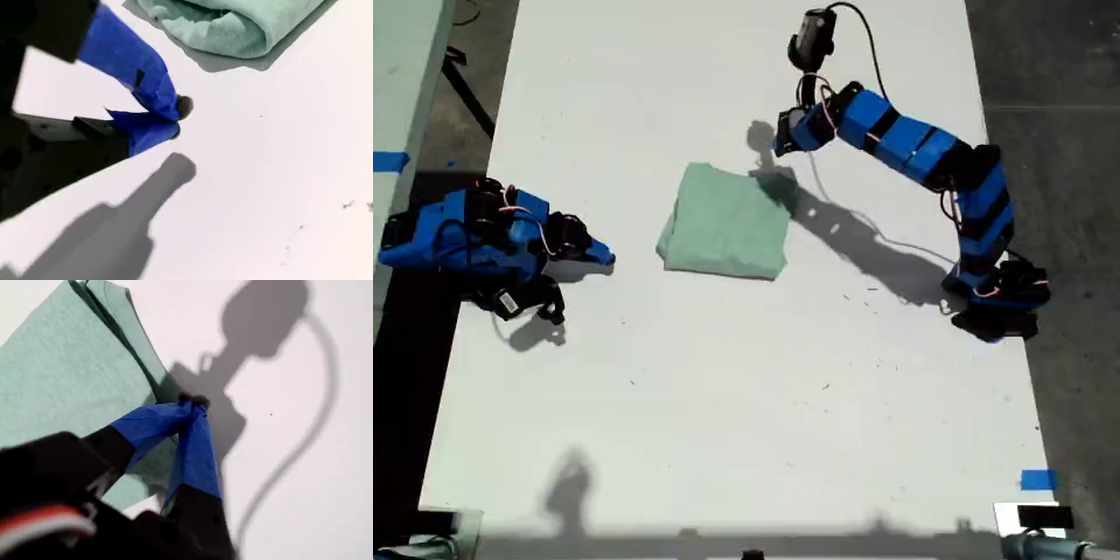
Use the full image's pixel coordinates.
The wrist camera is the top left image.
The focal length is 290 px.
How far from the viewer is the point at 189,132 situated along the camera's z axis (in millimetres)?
171

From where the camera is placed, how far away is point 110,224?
5.97 inches

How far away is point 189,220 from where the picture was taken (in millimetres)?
135

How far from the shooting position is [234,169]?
14.4 centimetres

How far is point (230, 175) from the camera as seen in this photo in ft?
0.467

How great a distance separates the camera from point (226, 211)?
13.2 cm

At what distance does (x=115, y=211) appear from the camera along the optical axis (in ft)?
0.512

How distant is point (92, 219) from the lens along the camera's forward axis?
0.158 m
